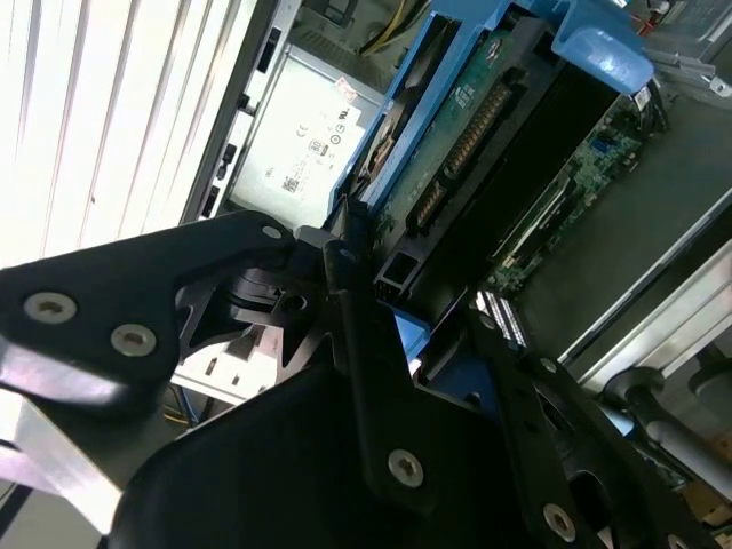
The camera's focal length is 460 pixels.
Can you tell if the point at [352, 82] is more than 430 mm away from the camera? No.
Is the distance from the camera to the point at [485, 92] smaller than the distance from the camera to the point at [256, 486]? No.
Need depth of the point at [117, 283] from the camera. Answer in millimetres. No need to be exact. Answer in a sentence. Relative to the camera, the point at [117, 283] sits at a depth of 75 mm.
What is the depth value of the point at [20, 372] (millimetres)? No need to be exact. Answer in a sentence. The estimated depth of the point at [20, 372] from the camera is 61 mm.
